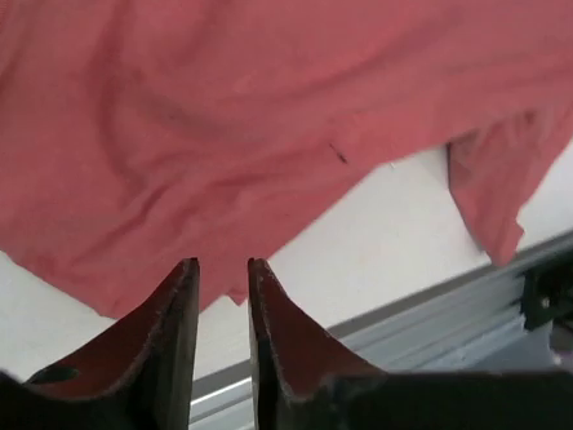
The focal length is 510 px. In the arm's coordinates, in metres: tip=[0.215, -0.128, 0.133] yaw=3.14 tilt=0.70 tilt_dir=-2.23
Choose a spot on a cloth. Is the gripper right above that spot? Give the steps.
Cloth: at (136, 69)
Going straight down, the gripper lands at: (120, 158)
Gap right in the image ≈ 0.011 m
Gap up in the image ≈ 0.044 m
Image right, in the arm's axes = (cos(yaw), sin(yaw)) = (cos(3.14), sin(3.14)) = (-1.000, 0.002)
Image up, in the arm's axes = (-sin(yaw), cos(yaw)) = (-0.002, -1.000)
Move = gap right × image right + gap up × image up = 0.011 × (-1.000, 0.002) + 0.044 × (-0.002, -1.000) = (-0.011, -0.044) m
Goal = tip + move = (0.215, -0.128) + (-0.011, -0.044) = (0.204, -0.172) m
Distance to move = √((-0.011)² + (-0.044)²) = 0.045 m
Lined up (within 0.02 m)? 0.045 ≥ 0.02, so no
